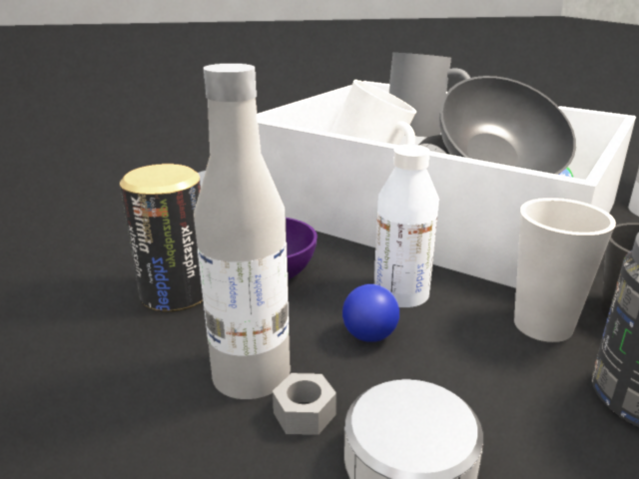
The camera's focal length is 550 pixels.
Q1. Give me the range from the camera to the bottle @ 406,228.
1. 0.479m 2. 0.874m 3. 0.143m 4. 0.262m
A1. 1

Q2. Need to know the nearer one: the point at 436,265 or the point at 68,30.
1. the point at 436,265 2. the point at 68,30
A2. 1

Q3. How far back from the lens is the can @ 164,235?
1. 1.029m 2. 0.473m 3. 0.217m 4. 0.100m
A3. 2

